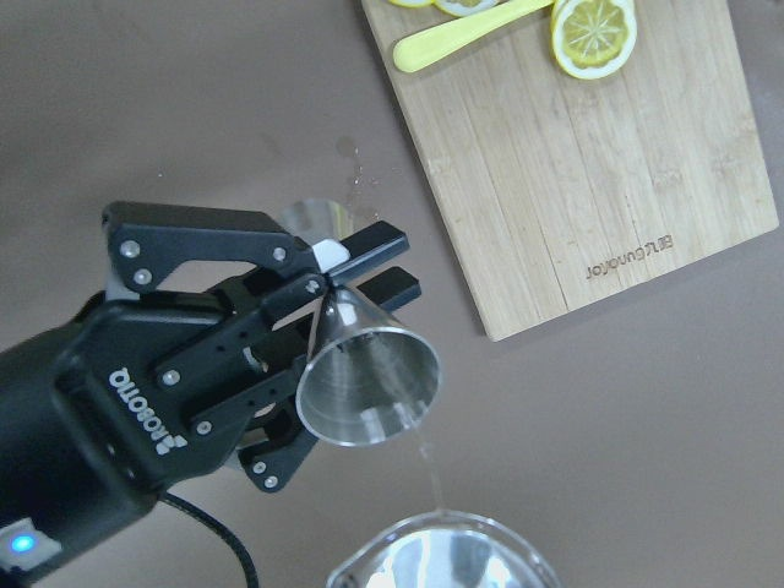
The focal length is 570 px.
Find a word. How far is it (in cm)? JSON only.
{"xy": [120, 380], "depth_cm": 19.1}
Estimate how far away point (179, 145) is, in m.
0.410
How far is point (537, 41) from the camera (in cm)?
39.3
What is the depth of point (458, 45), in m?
0.384
